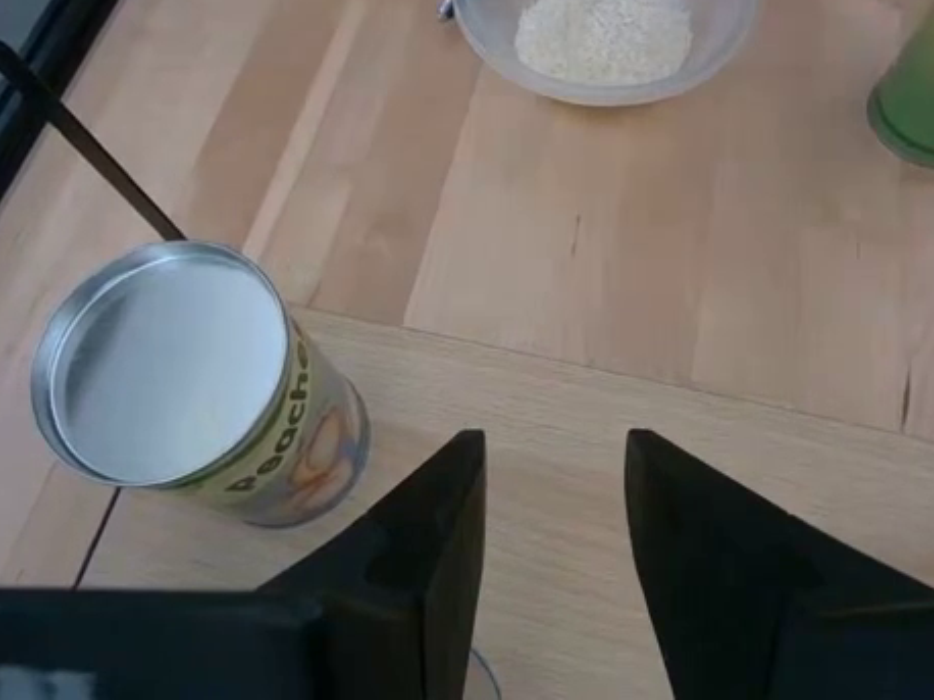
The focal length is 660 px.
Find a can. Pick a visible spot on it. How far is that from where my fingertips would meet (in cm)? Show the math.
Where the fingertips would meet: at (552, 455), depth ≈ 11.0 cm
Can: at (196, 407), depth ≈ 17.0 cm
Forward = object depth − fingertip depth = 17.0 − 11.0 = 6.0 cm
Right of the fingertips ≈ -8.6 cm
Down from the fingertips ≈ -0.2 cm
Total distance = √(forward² + right² + down²) = √(6.0² + (-8.6)² + (-0.2)²) = 10.5 cm
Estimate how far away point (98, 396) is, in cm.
17.2
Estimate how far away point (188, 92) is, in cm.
38.9
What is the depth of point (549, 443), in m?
0.257
